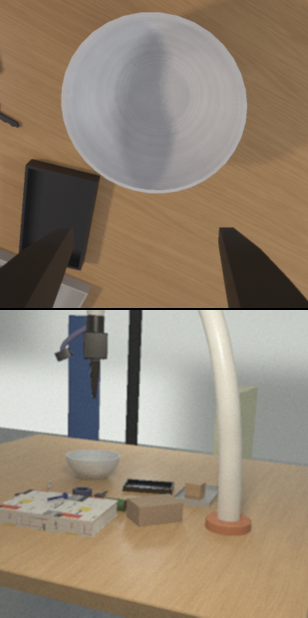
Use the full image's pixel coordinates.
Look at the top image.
Checking the bowl located at x=154, y=102 against the tray located at x=58, y=205, the one with less depth is the bowl.
The camera is separated from the point at x=87, y=144 by 27.5 cm.
The distance from the camera to the point at x=160, y=230 is 36.1 cm.
The distance between the lens and the point at x=152, y=260 is 37.8 cm.
The z-distance from the camera to the point at x=96, y=273 is 39.4 cm.
From where the picture was taken, the point at x=44, y=181 is about 34.5 cm away.
